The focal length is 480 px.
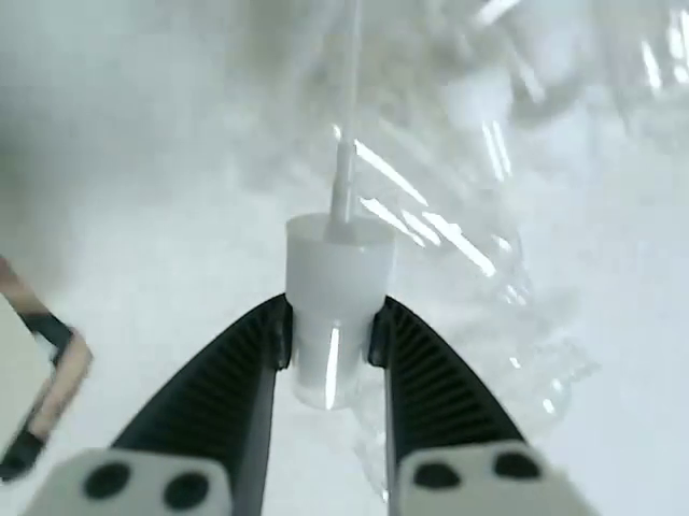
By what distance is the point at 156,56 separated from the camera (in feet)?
0.560

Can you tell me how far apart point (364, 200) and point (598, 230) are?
0.358 feet

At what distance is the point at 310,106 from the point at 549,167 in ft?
0.342

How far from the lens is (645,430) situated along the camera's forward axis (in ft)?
0.922

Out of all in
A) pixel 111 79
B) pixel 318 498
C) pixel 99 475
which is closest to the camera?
pixel 99 475

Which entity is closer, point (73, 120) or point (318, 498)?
point (73, 120)

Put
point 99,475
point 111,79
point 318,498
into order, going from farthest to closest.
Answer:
point 318,498 → point 111,79 → point 99,475

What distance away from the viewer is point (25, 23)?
16.2 cm

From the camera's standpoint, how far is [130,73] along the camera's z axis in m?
0.172

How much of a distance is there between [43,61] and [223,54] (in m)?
0.062

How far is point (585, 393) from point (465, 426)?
20.4 centimetres

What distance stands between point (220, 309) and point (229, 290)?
0.010 meters

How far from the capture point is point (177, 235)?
0.660 ft

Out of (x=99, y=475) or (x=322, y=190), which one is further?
(x=322, y=190)

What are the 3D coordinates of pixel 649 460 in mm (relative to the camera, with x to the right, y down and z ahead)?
(179, 122, 294)

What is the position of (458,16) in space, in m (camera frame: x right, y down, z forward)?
(0.038, -0.089, 0.178)

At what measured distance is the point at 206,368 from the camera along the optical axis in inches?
4.19

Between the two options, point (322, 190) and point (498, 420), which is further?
point (322, 190)

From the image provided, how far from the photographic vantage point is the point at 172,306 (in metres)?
0.216

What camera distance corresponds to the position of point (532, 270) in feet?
0.747

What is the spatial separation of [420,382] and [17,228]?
0.177m

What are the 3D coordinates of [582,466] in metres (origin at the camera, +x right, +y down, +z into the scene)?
(0.135, 0.122, 0.287)

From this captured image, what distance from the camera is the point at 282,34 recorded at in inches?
6.76
